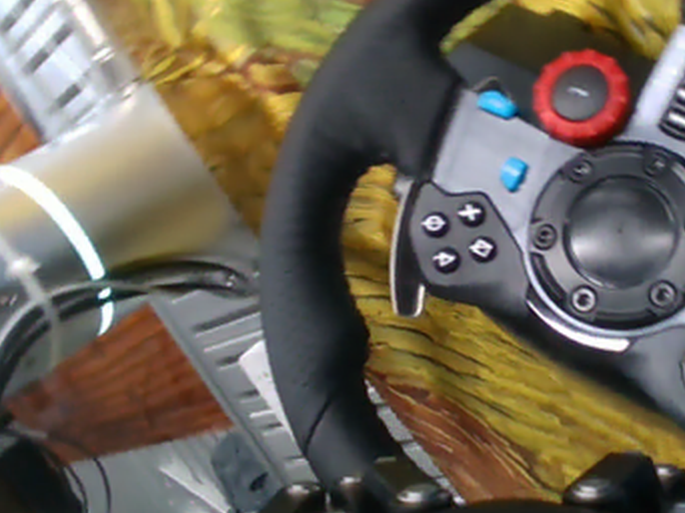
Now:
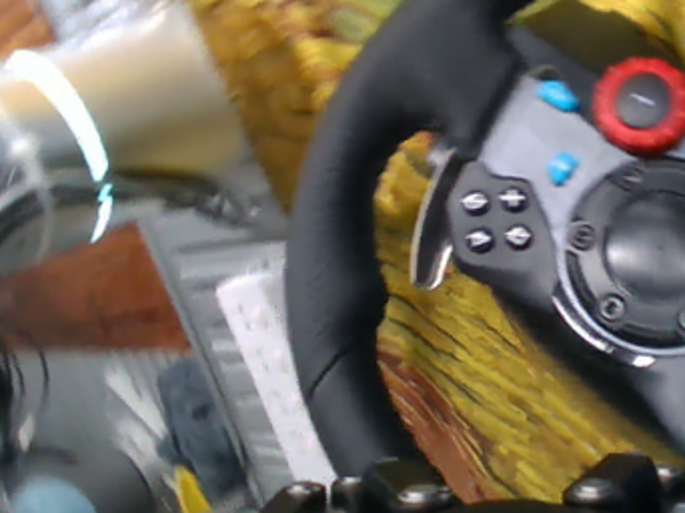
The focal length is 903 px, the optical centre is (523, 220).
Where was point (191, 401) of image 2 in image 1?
[247, 474]
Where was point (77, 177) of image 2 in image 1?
[76, 282]
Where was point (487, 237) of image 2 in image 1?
[453, 256]
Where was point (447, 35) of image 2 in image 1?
[380, 65]
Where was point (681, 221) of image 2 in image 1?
[637, 201]
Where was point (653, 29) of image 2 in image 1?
[598, 21]
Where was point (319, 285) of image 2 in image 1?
[299, 330]
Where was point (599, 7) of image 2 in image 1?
[541, 9]
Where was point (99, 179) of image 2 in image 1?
[98, 278]
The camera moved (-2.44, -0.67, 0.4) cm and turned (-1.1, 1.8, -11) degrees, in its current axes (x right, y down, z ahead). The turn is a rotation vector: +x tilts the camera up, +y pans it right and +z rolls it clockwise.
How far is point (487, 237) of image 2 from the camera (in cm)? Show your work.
In image 1: (453, 256)
Lens distortion: small
Without the rotation = (453, 256) rotated by (1.1, -1.8, 11) degrees = (421, 222)
Parallax in x = 421 - 487 = -66 px
Pixels from centre = 421 - 523 = -102 px
Depth = (focal length * move right - pixels from centre * move ahead) / parallax = (903 * (-2.44) - (-102) * 0.4) / (-66) = (-2203.32 - (-40.8)) / (-66) = -2162.52 / (-66) = 32.8 cm
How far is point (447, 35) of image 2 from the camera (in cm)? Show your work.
In image 1: (380, 65)
Lens distortion: small
Without the rotation = (380, 65) rotated by (1.1, -1.8, 11) degrees = (385, 19)
Parallax in x = 385 - 447 = -62 px
Pixels from centre = 385 - 523 = -138 px
Depth = (focal length * move right - pixels from centre * move ahead) / parallax = (903 * (-2.44) - (-138) * 0.4) / (-62) = (-2203.32 - (-55.2)) / (-62) = -2148.12 / (-62) = 34.6 cm
